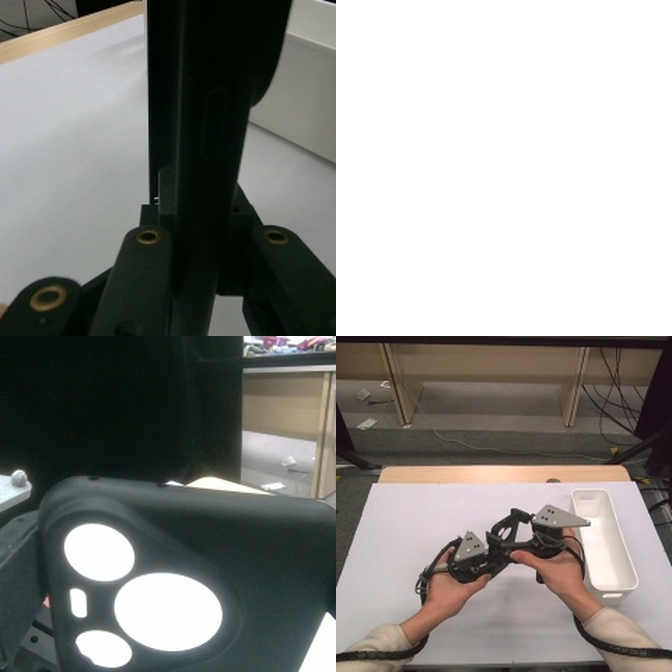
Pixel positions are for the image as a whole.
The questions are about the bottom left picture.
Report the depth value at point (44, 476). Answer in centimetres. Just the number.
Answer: 120.4
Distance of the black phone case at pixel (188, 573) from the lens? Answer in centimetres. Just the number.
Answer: 8.0
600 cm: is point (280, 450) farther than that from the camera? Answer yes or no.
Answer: No.
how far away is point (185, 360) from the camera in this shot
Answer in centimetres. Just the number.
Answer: 137.9
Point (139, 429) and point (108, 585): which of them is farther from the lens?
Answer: point (139, 429)
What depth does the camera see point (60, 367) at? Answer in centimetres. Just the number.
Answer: 113.7
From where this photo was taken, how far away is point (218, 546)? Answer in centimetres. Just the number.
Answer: 7.9
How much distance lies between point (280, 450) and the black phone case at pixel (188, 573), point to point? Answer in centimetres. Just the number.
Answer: 259.7
